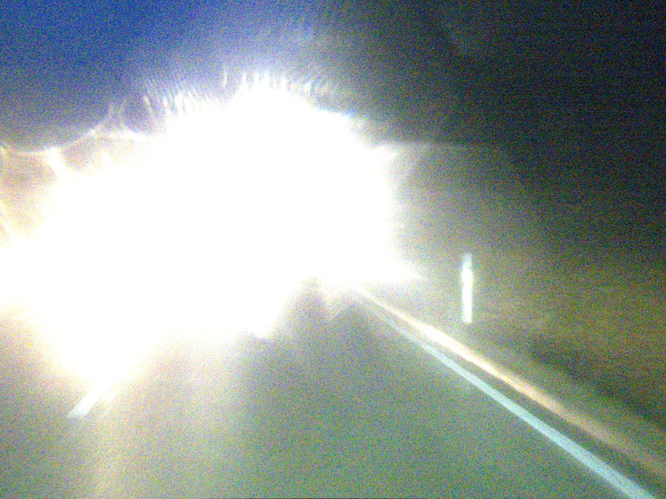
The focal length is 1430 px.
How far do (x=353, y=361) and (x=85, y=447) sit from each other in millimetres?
6381

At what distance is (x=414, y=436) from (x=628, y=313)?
7574mm

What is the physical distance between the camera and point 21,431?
10417 mm

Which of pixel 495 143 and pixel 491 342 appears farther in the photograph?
pixel 495 143

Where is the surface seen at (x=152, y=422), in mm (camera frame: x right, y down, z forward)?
(-1365, 1299, 10741)

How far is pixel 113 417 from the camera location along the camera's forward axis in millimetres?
11060

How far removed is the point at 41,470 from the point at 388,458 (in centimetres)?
227

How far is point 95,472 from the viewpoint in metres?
8.65

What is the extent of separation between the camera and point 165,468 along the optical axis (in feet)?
29.0

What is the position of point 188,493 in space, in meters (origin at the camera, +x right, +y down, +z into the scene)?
(-0.82, 1.39, 8.13)

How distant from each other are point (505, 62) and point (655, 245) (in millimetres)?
20490

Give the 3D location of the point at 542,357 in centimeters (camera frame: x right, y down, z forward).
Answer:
(229, 118, 1565)

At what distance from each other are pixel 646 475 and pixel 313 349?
832 cm

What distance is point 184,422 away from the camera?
35.4 ft

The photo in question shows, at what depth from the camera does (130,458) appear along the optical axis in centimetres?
921

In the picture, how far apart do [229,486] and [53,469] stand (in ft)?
4.04

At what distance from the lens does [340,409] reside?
1169cm

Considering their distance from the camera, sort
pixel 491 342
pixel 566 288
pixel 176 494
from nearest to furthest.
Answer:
pixel 176 494
pixel 491 342
pixel 566 288

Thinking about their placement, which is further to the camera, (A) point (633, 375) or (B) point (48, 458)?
(A) point (633, 375)

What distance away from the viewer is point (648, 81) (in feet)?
80.6

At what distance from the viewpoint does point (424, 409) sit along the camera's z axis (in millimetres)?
11576

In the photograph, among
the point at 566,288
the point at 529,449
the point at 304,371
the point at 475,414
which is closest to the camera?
the point at 529,449

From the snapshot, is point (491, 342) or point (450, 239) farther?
point (450, 239)
